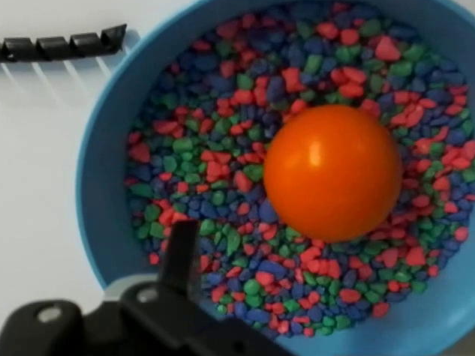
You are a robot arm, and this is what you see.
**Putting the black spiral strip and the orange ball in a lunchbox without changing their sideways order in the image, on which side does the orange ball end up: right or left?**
right

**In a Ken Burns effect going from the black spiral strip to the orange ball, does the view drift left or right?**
right

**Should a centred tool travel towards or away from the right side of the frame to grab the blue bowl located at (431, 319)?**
towards

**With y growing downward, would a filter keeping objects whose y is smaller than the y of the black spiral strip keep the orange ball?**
no

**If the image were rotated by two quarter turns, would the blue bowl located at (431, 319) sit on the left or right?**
left

